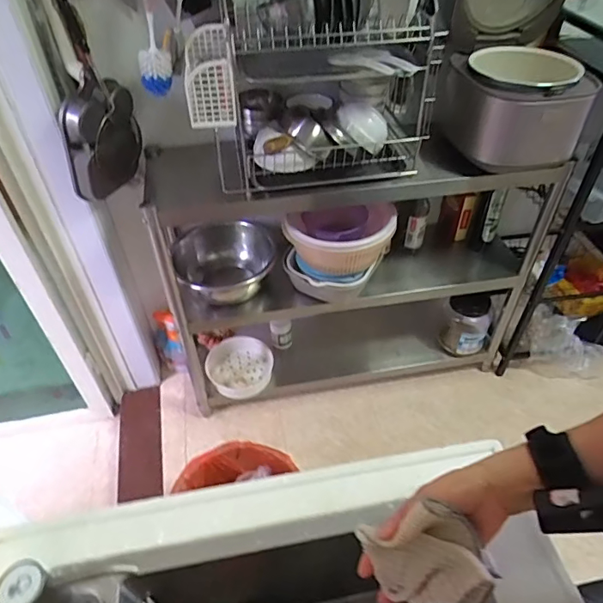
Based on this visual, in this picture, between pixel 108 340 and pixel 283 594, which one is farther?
pixel 108 340

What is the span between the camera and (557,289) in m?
1.76

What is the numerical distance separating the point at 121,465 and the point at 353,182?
3.562ft

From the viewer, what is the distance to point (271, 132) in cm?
102.0

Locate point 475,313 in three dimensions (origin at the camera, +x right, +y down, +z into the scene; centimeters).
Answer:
(57.5, 3.8, 160.5)

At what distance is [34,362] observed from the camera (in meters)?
1.51

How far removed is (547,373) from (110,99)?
1.69 metres

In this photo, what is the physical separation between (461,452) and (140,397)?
127.7 centimetres

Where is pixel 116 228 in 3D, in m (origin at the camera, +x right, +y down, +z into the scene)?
(-0.530, -0.208, 1.390)

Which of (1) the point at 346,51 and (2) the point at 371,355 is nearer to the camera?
(1) the point at 346,51

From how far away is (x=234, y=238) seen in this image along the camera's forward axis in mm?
1409

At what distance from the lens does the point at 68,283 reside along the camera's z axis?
132.5 cm

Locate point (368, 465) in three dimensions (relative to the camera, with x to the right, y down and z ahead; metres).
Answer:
(0.083, 0.200, 0.595)

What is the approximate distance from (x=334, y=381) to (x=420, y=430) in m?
0.33

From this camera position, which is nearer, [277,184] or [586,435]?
[586,435]

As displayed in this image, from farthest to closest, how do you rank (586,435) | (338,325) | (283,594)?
1. (338,325)
2. (283,594)
3. (586,435)

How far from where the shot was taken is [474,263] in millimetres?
1518

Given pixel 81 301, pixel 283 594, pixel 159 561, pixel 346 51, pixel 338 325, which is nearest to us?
pixel 159 561

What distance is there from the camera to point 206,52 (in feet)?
3.55

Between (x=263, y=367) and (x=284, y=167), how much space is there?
2.575 feet

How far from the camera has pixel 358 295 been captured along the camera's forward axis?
53.59 inches

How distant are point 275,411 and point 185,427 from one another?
0.976ft

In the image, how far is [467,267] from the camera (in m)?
1.50
